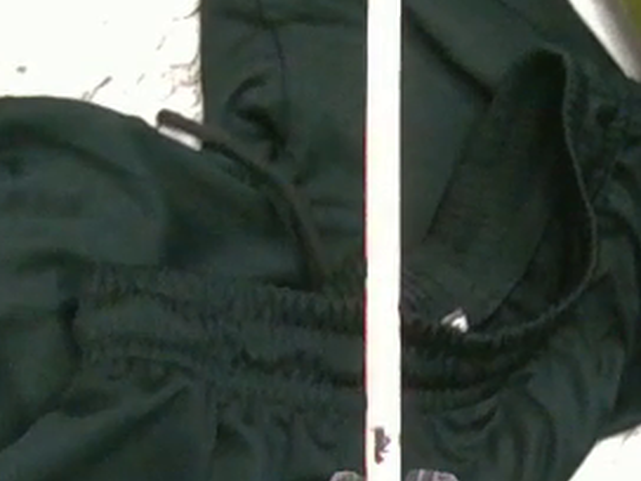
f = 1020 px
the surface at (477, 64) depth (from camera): 49.1 centimeters
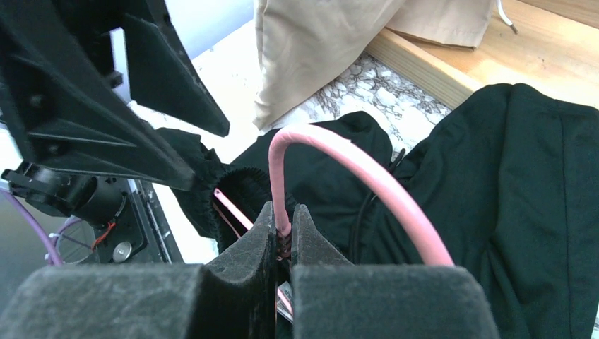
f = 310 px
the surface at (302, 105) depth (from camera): 49.0 centimeters
